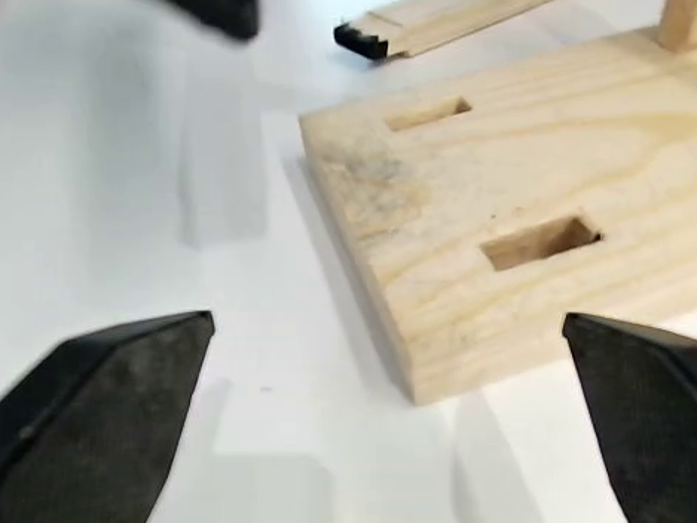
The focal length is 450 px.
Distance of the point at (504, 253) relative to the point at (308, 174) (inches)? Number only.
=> 4.4
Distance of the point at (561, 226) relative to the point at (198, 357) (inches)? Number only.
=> 4.6
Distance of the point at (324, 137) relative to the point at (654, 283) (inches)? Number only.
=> 5.2
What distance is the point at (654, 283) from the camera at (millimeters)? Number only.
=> 124
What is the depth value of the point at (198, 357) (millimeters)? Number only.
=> 90
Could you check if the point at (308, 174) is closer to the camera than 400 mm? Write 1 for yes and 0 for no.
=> 1
